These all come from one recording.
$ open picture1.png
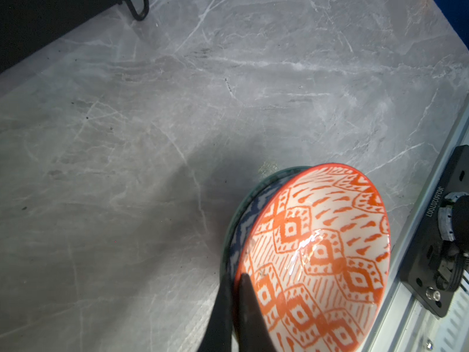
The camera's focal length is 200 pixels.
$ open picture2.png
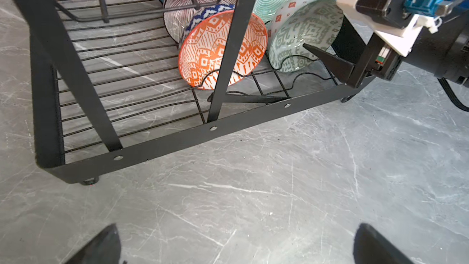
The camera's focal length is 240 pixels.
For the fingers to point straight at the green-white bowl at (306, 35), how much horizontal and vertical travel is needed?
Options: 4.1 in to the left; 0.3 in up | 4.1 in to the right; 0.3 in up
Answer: 4.1 in to the right; 0.3 in up
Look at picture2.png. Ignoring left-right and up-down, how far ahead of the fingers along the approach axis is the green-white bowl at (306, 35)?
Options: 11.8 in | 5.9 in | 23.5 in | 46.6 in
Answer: 11.8 in
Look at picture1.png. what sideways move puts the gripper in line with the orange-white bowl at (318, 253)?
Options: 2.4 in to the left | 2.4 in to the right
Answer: 2.4 in to the right
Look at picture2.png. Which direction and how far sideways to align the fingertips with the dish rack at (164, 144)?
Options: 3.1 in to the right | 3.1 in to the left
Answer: 3.1 in to the left
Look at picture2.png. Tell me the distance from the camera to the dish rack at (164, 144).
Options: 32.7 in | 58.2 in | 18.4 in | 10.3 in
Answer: 10.3 in
